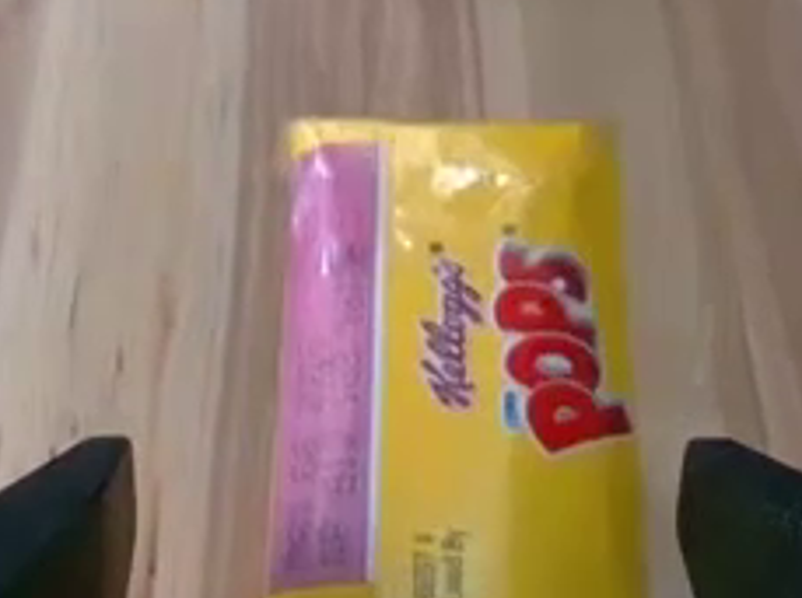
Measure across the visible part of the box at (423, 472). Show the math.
Real size ≈ 3.8 cm
Endpoints: (278, 472), (642, 472)
Size in the image = 642 − 278 = 364 px
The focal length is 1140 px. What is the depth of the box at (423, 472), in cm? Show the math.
Depth = focal length × real size ÷ size in the image = 1140 × 3.8 ÷ 364 = 11.9 cm
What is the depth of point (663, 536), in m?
0.238
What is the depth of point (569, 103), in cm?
30.0
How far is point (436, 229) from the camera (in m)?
0.128
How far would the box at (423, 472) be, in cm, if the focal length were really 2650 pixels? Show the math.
Depth = focal length × real size ÷ size in the image = 2650 × 3.8 ÷ 364 = 27.7 cm
